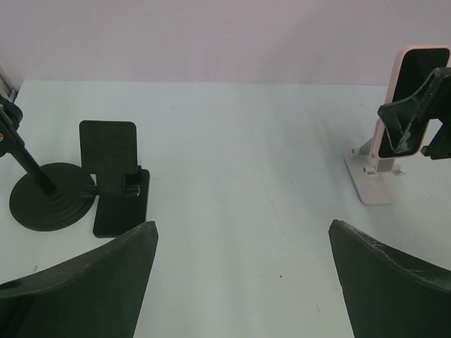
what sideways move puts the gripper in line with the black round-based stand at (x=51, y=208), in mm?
left: 273 mm
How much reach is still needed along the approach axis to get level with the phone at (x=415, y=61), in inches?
10.4 in
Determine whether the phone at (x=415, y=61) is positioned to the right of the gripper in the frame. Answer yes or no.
yes
